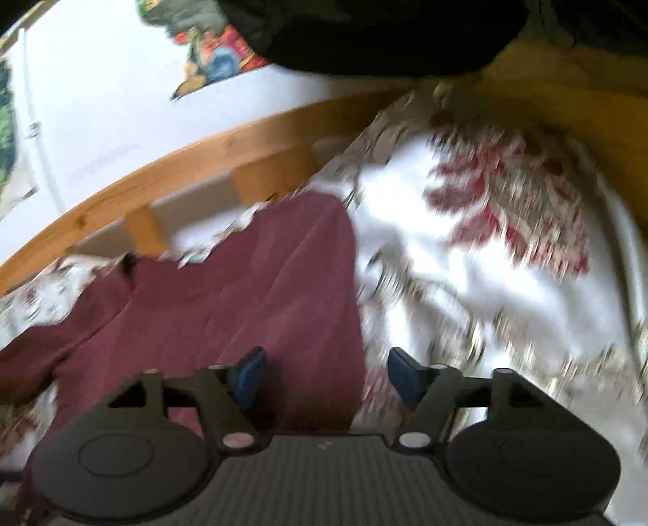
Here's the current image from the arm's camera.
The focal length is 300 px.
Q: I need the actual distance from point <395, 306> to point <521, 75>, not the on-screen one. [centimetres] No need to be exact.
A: 32 centimetres
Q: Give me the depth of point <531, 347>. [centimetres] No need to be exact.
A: 14 centimetres
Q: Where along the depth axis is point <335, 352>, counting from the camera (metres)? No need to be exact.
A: 0.18 metres
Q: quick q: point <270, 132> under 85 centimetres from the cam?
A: yes
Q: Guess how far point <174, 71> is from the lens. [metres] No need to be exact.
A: 0.34 metres
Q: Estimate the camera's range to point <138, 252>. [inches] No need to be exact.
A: 16 inches
